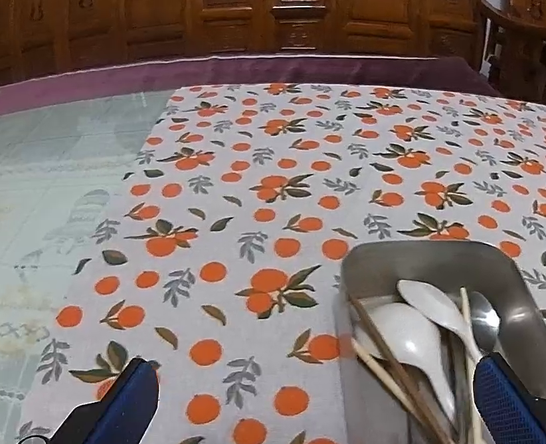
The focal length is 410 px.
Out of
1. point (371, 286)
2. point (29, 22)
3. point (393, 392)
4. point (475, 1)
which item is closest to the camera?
point (393, 392)

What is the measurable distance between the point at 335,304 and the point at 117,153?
1.125ft

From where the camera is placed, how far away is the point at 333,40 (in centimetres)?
116.5

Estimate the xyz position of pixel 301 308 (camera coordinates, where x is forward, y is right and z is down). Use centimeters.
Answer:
(28.7, 2.0, 6.2)

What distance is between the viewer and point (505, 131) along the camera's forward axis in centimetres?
52.2

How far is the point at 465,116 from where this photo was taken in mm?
553

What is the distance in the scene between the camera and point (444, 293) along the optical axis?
258 mm

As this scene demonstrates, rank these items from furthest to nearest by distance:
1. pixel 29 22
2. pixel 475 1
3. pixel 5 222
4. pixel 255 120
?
1. pixel 29 22
2. pixel 475 1
3. pixel 255 120
4. pixel 5 222

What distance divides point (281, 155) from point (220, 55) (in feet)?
2.795

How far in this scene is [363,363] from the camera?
0.797ft

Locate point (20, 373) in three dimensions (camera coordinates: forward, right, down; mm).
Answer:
(248, -192, 107)

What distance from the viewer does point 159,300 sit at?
29.7 centimetres

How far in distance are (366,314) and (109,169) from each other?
347mm

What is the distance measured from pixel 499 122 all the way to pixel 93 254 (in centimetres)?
57.2

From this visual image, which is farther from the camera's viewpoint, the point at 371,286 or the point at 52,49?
the point at 52,49

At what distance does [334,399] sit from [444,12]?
1268 millimetres

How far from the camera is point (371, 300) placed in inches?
11.10

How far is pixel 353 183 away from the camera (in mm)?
409

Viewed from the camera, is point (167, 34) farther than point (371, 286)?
Yes

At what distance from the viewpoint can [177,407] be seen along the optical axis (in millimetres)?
229

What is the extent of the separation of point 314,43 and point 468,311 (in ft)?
3.628

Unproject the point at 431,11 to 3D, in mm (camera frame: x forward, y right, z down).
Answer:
(1102, 480, -677)

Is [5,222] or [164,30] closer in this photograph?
[5,222]
